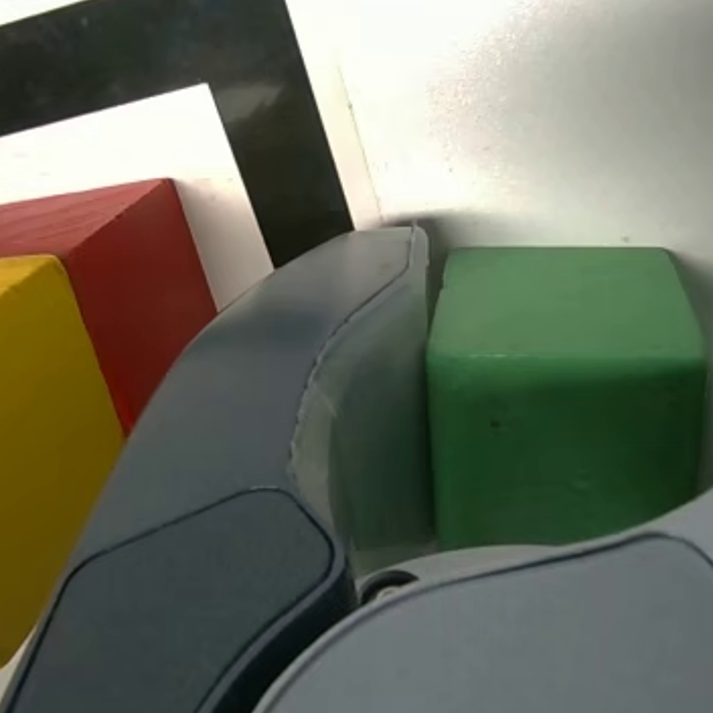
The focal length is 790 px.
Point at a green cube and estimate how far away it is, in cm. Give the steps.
Pixel: (568, 349)
Opposite edges: (431, 400), (704, 385)
Span in the image = sqrt((704 - 431)^2 + (400 - 385)^2) = 273 px
Real span: about 3.9 cm
Distance = focal length * real span / span in the image = 790 * 3.9 / 273 = 11.3 cm
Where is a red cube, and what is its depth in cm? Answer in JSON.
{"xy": [122, 242], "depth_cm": 13.0}
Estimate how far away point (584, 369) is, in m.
0.11
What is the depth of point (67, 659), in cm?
6.3
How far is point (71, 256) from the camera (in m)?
0.12
